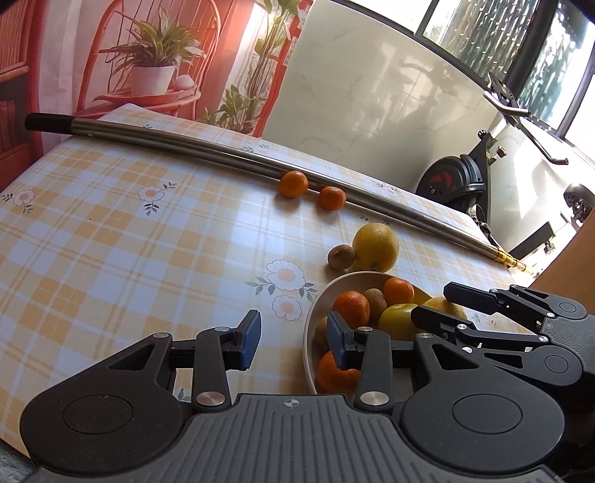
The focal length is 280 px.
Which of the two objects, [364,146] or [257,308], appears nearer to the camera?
[257,308]

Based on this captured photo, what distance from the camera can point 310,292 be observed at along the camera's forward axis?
0.857ft

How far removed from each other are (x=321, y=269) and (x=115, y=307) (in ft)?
0.659

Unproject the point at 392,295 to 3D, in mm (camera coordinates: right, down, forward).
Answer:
(94, 41, 248)

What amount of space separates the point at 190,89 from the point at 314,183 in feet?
1.930

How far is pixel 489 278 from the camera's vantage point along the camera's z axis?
0.434 metres

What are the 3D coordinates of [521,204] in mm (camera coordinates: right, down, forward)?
(1150, -237, 1027)

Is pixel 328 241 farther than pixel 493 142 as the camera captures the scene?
No

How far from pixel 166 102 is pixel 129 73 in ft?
0.534

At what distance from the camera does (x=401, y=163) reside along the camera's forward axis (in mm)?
1516

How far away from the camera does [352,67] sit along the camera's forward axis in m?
1.153

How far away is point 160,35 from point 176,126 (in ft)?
1.074

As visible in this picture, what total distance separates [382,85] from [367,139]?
1.075 feet

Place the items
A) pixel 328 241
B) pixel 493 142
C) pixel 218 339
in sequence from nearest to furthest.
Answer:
pixel 218 339
pixel 328 241
pixel 493 142

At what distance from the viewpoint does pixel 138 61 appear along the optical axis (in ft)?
1.552

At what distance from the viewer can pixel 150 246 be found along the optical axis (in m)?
0.231

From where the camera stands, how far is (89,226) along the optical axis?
21.7cm

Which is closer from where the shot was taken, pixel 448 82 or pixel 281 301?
pixel 281 301

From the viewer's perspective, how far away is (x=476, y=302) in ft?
0.658

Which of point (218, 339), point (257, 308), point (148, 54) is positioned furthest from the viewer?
point (148, 54)

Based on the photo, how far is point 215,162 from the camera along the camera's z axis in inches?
14.44

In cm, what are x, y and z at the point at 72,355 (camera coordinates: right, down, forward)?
(-15.1, 7.2, 13.7)

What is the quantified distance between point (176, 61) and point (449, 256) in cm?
78.8
